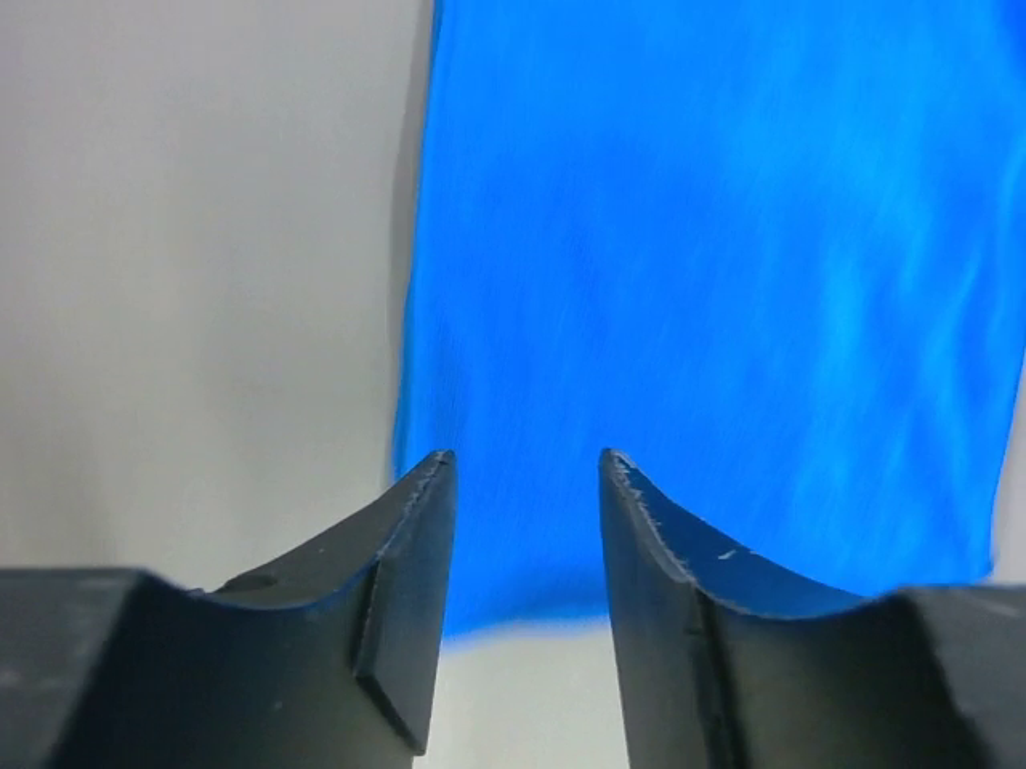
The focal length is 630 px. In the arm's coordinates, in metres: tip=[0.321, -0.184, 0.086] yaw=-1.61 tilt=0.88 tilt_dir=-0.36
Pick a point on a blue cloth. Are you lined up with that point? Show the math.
Blue cloth: pixel (722, 231)
Where the gripper would land if lowered straight down: (457, 432)
Gap right in the image ≈ 0.102 m
Gap up in the image ≈ 0.073 m
Image right, in the arm's axes = (cos(yaw), sin(yaw)) = (cos(-1.61), sin(-1.61)) = (-0.039, -0.999)
Image up, in the arm's axes = (-sin(yaw), cos(yaw)) = (0.999, -0.039)
Move = gap right × image right + gap up × image up = 0.102 × (-0.039, -0.999) + 0.073 × (0.999, -0.039) = (0.069, -0.105) m
Target = tip + move = (0.321, -0.184) + (0.069, -0.105) = (0.390, -0.289) m
Length of the move = √(0.069² + (-0.105)²) = 0.126 m
Lined up (within 0.02 m)? 0.126 ≥ 0.02, so no
